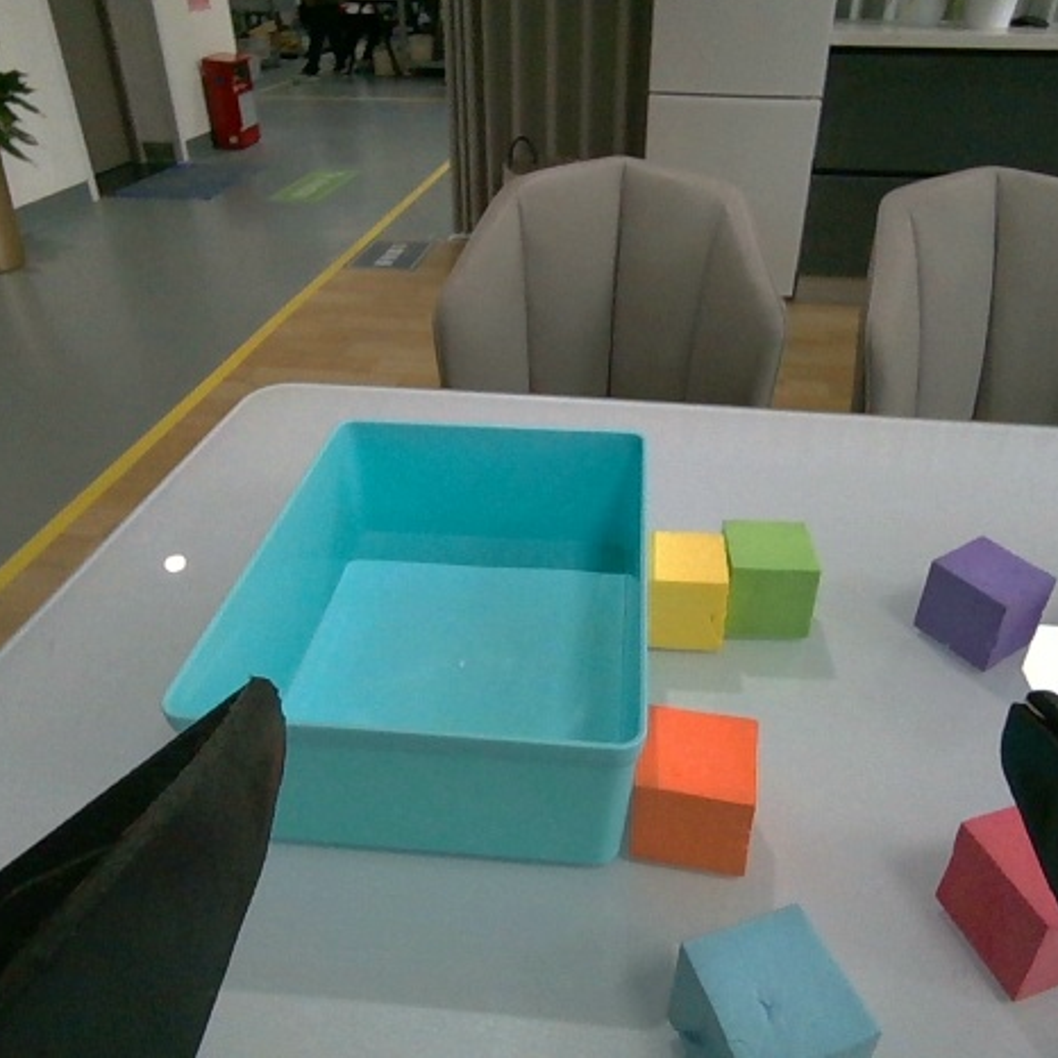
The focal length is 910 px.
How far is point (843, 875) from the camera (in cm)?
47.8
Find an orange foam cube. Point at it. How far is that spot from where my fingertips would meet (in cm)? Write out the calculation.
Where the fingertips would meet: pixel (634, 716), depth ≈ 10.2 cm
Orange foam cube: pixel (698, 786), depth ≈ 45.2 cm
Ahead = object depth - fingertip depth = 45.2 - 10.2 = 35.0 cm
Right of the fingertips ≈ 6.2 cm
Down from the fingertips ≈ 10.9 cm
Total distance = √(ahead² + right² + down²) = √(35.0² + 6.2² + 10.9²) = 37.2 cm
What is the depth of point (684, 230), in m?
1.054
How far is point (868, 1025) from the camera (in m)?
0.351
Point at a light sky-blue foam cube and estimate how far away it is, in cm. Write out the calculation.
Location: (775, 993)
Edge pixels: (673, 981), (850, 981)
Span in pixels = 850 - 673 = 177 px
True span ≈ 7.3 cm
Depth = focal length · true span / span in pixels = 910 · 7.3 / 177 = 37.5 cm
